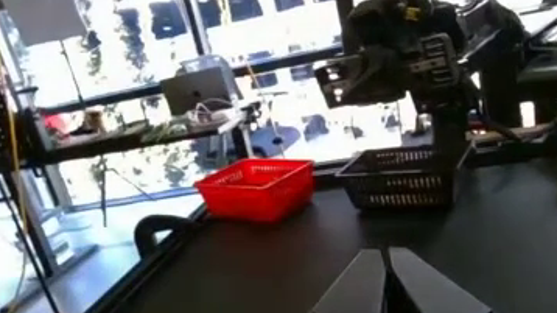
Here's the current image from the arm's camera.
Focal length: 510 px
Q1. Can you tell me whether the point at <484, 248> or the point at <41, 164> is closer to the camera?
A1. The point at <484, 248>

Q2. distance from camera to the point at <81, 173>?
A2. 376.1 centimetres

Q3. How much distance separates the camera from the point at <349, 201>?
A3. 70.1 centimetres

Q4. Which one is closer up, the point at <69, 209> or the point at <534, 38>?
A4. The point at <534, 38>

